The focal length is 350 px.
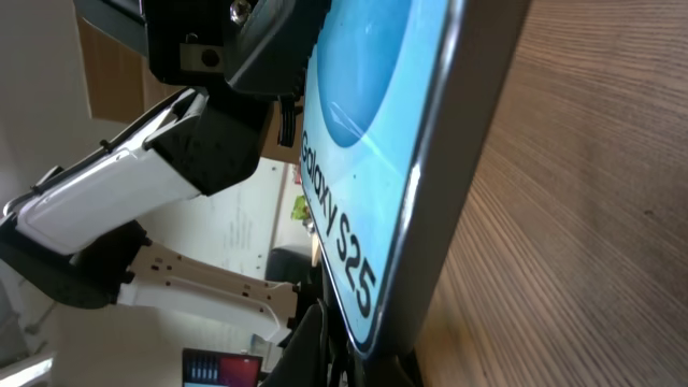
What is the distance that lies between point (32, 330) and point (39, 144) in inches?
54.25

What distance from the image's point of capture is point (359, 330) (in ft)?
0.200

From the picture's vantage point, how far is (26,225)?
0.292 metres

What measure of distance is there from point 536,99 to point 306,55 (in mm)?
279

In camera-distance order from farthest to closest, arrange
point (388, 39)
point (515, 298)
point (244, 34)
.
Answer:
point (515, 298), point (244, 34), point (388, 39)

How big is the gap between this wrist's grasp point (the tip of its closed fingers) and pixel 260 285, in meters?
0.358

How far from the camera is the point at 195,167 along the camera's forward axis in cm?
23.2

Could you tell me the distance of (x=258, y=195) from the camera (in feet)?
8.603

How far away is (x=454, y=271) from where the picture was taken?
0.381 metres

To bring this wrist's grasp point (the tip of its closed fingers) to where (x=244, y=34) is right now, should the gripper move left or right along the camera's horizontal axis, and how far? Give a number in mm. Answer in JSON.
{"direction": "left", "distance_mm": 26}

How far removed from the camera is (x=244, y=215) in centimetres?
266.2

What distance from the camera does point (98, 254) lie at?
0.344m

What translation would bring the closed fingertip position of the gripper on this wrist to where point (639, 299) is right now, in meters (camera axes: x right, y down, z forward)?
(0.161, 0.023, 0.092)

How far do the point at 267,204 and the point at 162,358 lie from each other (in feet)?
5.430

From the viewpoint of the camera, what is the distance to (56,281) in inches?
12.75

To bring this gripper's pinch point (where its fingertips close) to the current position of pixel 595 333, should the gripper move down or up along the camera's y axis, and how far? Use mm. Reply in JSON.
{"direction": "down", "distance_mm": 50}

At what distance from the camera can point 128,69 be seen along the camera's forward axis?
83.0 cm

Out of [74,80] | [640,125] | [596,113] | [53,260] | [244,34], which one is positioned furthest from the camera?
[74,80]

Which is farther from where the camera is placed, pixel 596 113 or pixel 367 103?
pixel 596 113

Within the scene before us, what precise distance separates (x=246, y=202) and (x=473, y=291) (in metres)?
2.439

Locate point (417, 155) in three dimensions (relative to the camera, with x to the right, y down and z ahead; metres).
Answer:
(0.009, -0.004, 0.040)

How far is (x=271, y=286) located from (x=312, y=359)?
394 millimetres

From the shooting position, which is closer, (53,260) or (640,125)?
(640,125)

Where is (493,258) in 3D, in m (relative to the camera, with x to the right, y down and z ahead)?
(0.140, 0.060, 0.316)

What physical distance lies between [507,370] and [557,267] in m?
0.095

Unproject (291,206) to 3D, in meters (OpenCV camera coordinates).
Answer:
(-0.374, 0.111, 2.683)

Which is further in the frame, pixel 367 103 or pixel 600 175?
pixel 600 175
